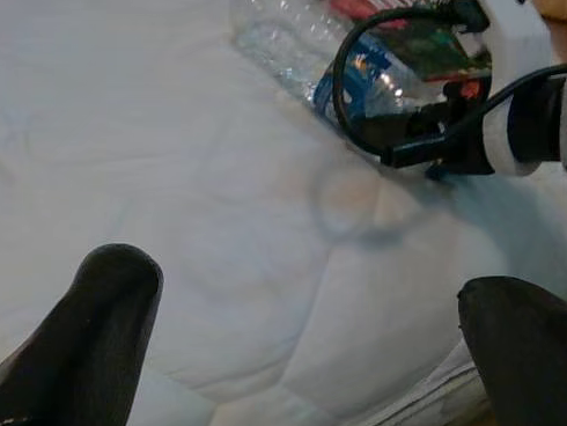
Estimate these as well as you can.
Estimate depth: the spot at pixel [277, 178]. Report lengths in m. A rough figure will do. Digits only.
0.30
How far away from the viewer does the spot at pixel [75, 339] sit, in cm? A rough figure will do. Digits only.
7
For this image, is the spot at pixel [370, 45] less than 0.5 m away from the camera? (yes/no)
Yes.
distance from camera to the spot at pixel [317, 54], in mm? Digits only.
373
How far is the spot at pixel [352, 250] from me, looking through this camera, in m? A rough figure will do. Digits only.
0.28
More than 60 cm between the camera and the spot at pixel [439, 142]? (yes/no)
No.
